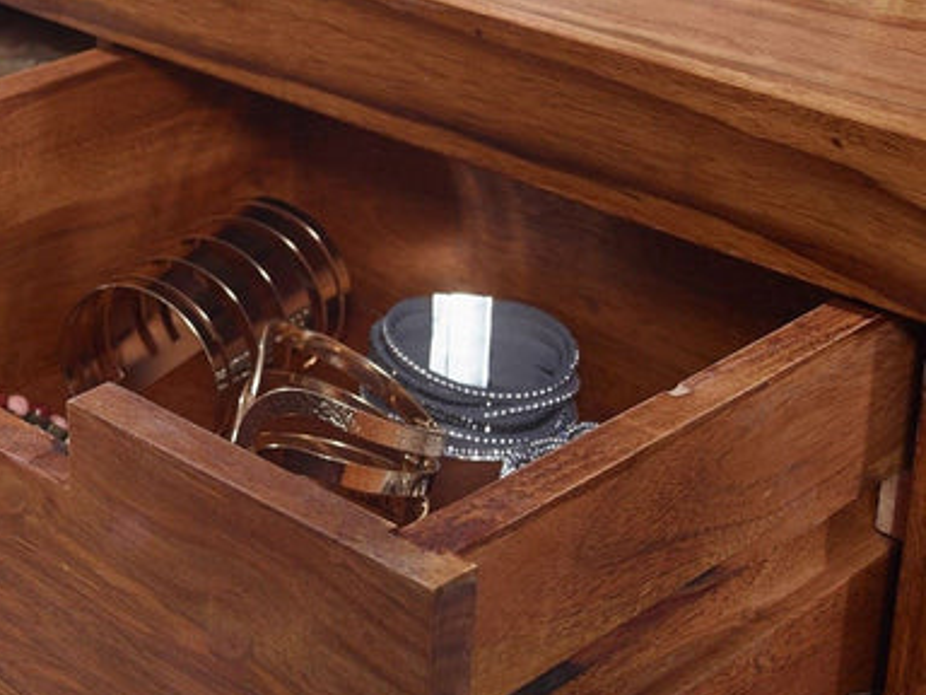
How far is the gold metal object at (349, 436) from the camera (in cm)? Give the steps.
Edges: (250, 374), (440, 469)
True size: about 8.4 cm
Apparent size = sqrt((440 - 250)^2 + (469 - 374)^2) = 212 px
Focal length: about 2130 px
Depth = focal length * true size / apparent size = 2130 * 8.4 / 212 = 84.4 cm
